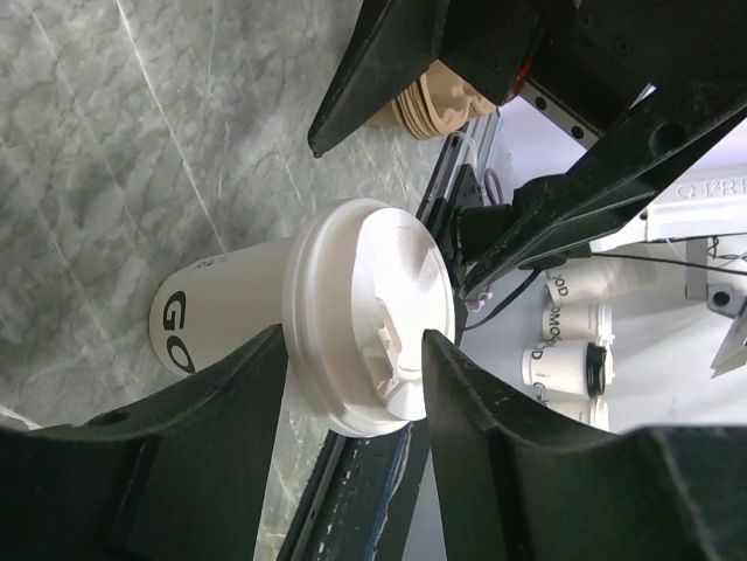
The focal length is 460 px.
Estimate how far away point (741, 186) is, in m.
0.37
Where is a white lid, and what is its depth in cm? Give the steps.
Location: (367, 285)
Opposite edges: (354, 200), (383, 433)
Apparent span = √((383 - 354)² + (433 - 200)²) = 235 px
Actual span ≈ 8.1 cm
Depth = focal length · actual span / apparent span = 460 · 8.1 / 235 = 15.9 cm
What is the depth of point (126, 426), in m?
0.07
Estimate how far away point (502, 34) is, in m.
0.18
